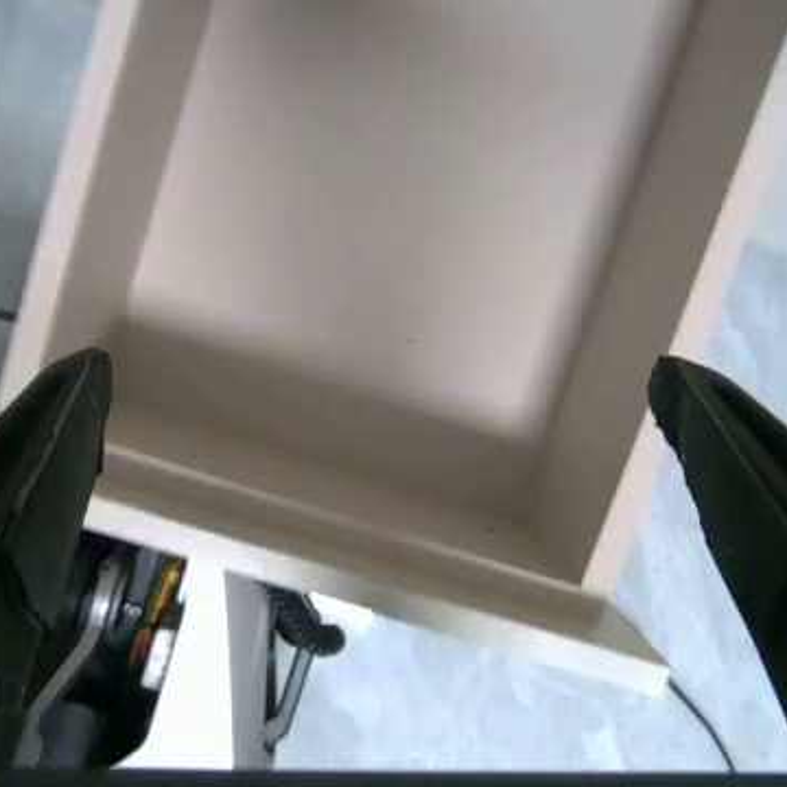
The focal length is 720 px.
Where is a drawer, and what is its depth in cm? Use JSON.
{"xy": [407, 197], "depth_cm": 49.1}
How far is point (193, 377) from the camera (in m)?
0.516
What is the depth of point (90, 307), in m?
0.431
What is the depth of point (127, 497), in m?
0.343
